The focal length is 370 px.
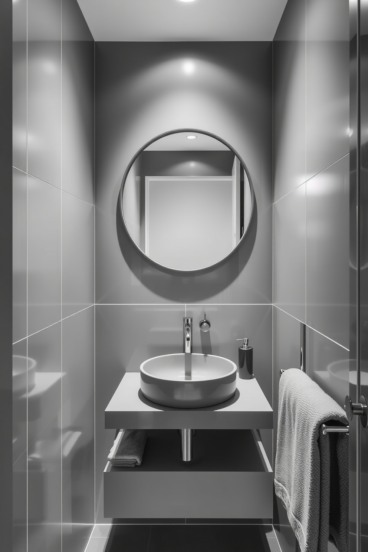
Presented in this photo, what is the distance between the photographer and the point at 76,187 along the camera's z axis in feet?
5.39

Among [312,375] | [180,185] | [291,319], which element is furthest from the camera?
[180,185]

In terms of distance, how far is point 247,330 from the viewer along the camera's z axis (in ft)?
6.42

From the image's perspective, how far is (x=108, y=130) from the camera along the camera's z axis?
6.39 feet

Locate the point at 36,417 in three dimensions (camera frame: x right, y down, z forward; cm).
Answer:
(-47, 45, 119)

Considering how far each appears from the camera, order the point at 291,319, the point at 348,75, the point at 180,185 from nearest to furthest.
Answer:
1. the point at 348,75
2. the point at 291,319
3. the point at 180,185

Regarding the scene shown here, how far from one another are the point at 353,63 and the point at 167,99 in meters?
1.29

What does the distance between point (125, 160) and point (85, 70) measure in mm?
443

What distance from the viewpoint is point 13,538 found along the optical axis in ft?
3.36

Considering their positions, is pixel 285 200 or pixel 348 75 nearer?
pixel 348 75

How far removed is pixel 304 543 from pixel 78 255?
132 centimetres

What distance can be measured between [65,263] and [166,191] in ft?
2.28

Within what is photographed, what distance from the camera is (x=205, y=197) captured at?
193 centimetres

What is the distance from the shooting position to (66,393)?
59.1 inches

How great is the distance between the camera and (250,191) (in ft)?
6.35

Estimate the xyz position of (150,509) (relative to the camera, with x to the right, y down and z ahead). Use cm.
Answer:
(-14, 94, 150)

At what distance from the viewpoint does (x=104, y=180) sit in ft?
6.42

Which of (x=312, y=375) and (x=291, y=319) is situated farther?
(x=291, y=319)

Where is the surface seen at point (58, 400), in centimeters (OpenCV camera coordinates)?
(-47, 47, 140)

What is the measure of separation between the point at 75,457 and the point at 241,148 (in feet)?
5.51

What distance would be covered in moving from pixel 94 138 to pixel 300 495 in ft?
5.92

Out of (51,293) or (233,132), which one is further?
(233,132)

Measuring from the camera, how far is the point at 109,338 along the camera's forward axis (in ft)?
6.46
